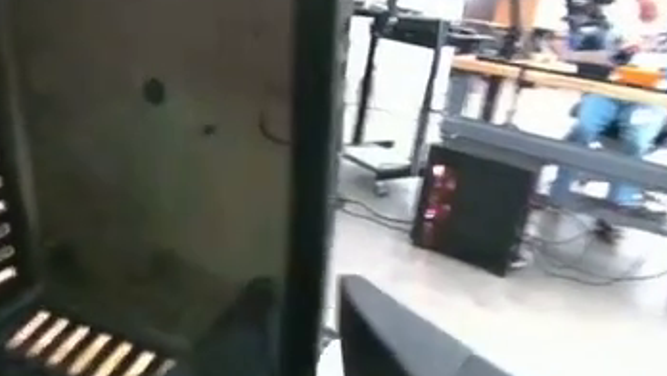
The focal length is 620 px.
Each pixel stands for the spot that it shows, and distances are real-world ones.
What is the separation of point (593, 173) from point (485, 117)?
1.631 feet

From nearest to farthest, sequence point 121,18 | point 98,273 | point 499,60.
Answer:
1. point 121,18
2. point 98,273
3. point 499,60

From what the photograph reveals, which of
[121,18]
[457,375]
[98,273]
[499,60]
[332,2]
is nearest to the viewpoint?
[457,375]

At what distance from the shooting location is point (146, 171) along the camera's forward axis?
173 millimetres

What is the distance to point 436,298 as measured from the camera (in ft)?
7.87

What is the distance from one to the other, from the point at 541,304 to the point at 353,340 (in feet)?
8.46

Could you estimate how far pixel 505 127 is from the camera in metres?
2.78

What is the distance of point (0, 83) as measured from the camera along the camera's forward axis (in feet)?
0.58

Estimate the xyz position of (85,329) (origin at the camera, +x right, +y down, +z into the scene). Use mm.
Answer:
(-80, 46, 192)

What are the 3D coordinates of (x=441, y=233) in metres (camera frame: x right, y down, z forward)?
(0.455, 0.195, 2.745)

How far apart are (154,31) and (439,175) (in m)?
2.57

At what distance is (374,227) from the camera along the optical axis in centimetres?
291.5

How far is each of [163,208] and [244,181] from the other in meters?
0.03

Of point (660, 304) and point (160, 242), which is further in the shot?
point (660, 304)

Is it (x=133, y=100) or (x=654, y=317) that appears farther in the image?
(x=654, y=317)

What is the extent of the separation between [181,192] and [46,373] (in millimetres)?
69

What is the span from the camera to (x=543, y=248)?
9.858ft

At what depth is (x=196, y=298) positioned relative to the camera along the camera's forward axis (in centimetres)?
17.9

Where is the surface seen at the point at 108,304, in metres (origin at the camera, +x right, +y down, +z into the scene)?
(-0.073, 0.038, 0.194)

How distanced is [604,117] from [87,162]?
302.6 centimetres

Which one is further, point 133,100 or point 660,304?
point 660,304

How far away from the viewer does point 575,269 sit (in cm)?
286.1

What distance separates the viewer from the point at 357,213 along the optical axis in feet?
9.85
